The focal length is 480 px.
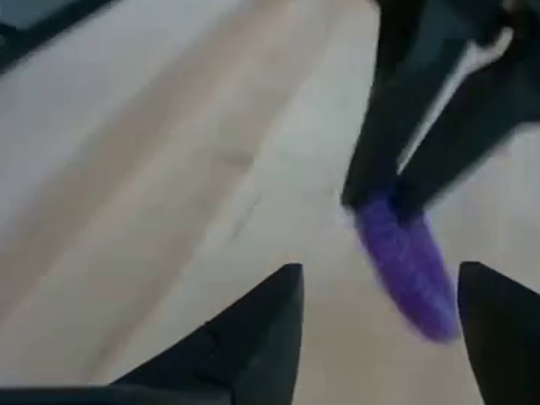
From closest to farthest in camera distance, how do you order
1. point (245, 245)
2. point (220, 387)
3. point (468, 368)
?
1. point (220, 387)
2. point (468, 368)
3. point (245, 245)

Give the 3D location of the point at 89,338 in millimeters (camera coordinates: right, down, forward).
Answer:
(-61, 47, 177)

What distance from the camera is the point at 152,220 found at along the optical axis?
0.215 metres

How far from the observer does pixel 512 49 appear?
0.119 m

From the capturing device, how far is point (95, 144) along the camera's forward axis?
0.242m

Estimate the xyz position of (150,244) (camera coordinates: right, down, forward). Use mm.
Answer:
(-47, 17, 206)

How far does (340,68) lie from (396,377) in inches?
8.12

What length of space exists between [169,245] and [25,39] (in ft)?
0.547

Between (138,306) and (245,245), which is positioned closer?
(138,306)

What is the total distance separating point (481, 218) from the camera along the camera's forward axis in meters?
0.234

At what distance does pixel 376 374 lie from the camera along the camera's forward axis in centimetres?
17.4

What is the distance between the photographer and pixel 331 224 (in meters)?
0.223

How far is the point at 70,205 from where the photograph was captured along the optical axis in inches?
8.51

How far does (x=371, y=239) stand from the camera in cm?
11.7

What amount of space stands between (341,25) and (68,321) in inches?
10.80

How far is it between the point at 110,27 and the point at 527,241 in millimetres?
270

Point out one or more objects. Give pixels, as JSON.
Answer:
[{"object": "ring", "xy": [404, 270]}]

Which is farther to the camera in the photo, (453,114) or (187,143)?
(187,143)
